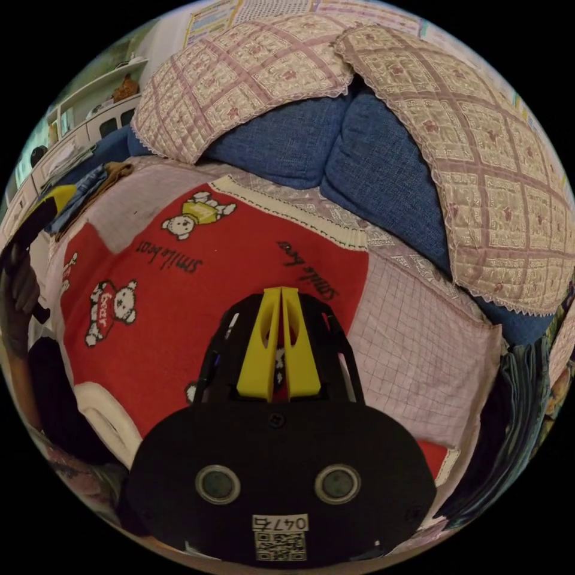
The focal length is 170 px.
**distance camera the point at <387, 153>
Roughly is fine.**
0.23 metres

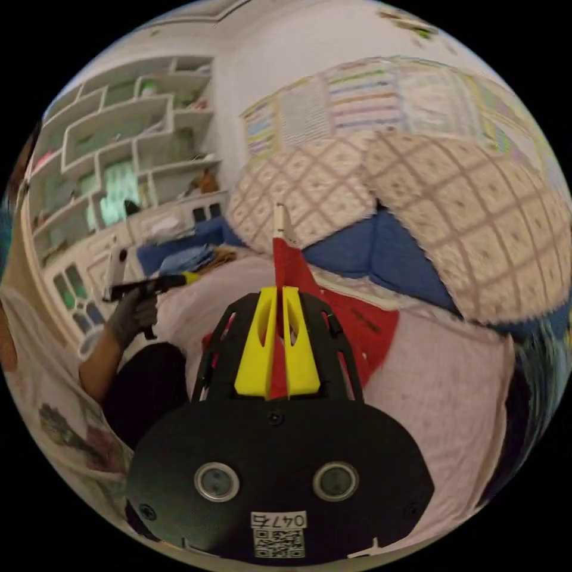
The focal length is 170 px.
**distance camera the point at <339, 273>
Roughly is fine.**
0.74 metres

